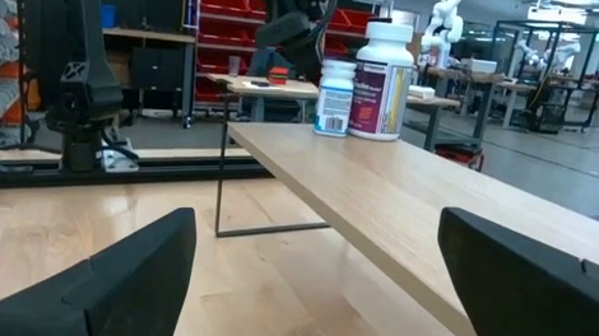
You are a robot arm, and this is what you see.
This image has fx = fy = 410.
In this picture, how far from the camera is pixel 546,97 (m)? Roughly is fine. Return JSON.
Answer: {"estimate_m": 5.1}
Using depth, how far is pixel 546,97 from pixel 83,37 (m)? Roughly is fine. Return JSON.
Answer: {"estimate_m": 5.6}
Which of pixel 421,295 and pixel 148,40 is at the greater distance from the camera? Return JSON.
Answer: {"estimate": "pixel 148,40"}
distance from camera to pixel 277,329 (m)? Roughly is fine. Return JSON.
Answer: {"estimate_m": 0.4}
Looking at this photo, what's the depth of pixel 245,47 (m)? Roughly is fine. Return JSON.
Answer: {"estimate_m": 3.9}
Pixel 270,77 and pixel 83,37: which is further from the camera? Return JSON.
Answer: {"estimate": "pixel 270,77"}
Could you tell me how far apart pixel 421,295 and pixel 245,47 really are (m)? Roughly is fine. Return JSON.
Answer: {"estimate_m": 3.9}
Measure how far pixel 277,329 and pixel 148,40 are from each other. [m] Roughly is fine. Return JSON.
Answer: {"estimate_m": 3.6}
